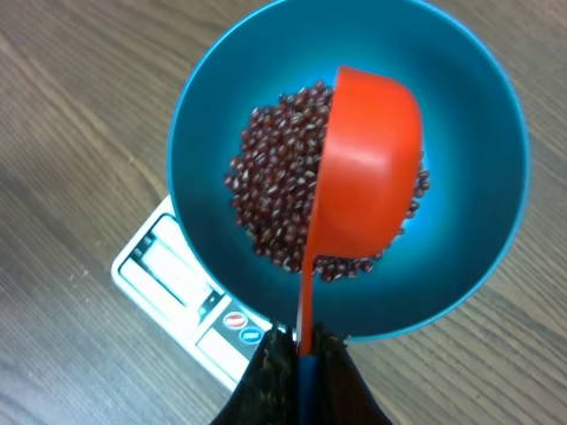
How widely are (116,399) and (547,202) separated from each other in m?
0.34

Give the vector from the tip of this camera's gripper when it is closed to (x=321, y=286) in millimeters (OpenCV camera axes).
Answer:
(15, 9, 129)

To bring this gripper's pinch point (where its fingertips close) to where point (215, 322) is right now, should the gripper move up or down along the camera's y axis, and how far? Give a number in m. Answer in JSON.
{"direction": "down", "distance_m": 0.039}

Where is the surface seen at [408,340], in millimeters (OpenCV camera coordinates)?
(88, 90, 262)

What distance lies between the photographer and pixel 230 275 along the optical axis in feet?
0.62

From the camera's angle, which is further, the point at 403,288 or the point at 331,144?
the point at 403,288

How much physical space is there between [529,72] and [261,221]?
0.754 feet

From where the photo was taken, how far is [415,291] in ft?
0.64

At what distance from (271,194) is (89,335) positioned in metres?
0.18

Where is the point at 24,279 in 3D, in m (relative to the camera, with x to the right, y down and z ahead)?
(-0.187, 0.048, 0.291)

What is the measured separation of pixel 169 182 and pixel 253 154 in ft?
0.20

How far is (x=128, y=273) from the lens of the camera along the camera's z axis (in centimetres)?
26.8

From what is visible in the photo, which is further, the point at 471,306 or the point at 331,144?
the point at 471,306

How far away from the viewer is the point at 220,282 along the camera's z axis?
0.17 meters

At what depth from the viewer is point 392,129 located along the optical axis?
104mm

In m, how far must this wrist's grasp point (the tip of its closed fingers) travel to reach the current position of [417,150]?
0.06

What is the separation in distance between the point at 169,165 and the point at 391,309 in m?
0.13

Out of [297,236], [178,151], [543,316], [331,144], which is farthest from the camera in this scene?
[543,316]

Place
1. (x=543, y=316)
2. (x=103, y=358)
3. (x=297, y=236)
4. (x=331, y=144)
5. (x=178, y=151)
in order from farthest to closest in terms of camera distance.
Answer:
(x=103, y=358)
(x=543, y=316)
(x=297, y=236)
(x=178, y=151)
(x=331, y=144)

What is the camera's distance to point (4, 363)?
0.943ft

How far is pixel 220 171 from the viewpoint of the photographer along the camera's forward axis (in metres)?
0.22

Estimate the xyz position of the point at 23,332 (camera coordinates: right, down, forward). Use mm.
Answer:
(-186, 86, 288)

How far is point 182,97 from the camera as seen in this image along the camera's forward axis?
18.3 centimetres

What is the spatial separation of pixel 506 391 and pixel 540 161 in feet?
0.54

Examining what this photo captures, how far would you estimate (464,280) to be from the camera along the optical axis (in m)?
0.17

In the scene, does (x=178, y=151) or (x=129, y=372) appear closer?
(x=178, y=151)

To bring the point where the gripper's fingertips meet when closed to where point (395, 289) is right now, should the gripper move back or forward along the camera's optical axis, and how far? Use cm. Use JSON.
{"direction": "forward", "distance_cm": 11.2}
